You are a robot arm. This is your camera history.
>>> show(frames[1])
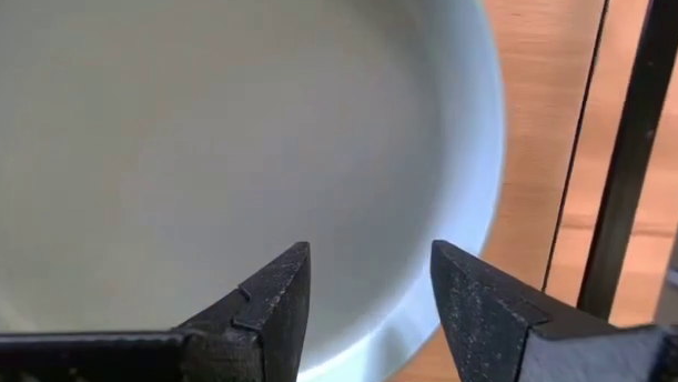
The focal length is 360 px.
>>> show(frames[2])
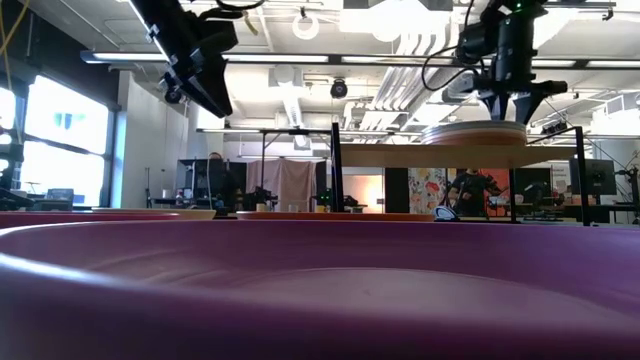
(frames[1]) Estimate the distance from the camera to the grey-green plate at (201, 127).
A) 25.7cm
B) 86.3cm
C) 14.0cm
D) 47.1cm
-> C
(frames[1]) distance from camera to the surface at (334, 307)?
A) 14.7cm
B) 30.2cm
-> A
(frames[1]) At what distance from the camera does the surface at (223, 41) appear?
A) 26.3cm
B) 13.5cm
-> B
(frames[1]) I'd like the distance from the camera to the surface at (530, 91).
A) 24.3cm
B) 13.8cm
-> B
